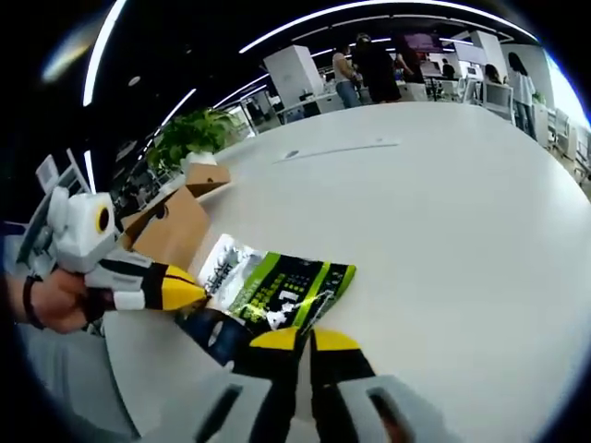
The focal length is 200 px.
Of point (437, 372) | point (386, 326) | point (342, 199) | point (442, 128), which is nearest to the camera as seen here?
point (437, 372)

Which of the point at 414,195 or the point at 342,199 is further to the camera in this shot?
the point at 342,199

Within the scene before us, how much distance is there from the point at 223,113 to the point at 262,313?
78.5cm

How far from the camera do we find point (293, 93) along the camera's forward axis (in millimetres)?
4307

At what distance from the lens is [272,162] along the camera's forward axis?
1.488 feet

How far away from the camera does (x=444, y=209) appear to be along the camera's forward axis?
156 mm

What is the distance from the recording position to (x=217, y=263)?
0.620 ft

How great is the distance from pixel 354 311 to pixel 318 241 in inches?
3.33

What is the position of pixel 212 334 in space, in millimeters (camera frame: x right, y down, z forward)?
(-79, 85, 141)

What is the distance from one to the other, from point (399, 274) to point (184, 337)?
0.215 m

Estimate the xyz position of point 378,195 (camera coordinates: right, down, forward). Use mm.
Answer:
(87, -49, 211)

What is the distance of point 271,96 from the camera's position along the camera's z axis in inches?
179.96

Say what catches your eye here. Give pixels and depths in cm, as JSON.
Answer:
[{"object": "pouch", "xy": [282, 291], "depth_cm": 14.8}, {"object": "potted plant", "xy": [192, 139], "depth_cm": 55.3}, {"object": "box", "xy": [171, 233], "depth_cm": 23.5}]

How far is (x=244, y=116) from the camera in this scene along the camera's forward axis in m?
5.093

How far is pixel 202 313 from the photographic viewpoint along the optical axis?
0.157 metres

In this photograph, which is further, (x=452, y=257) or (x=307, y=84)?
(x=307, y=84)

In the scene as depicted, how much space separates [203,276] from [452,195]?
0.286 m

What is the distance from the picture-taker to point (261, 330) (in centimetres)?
12.9
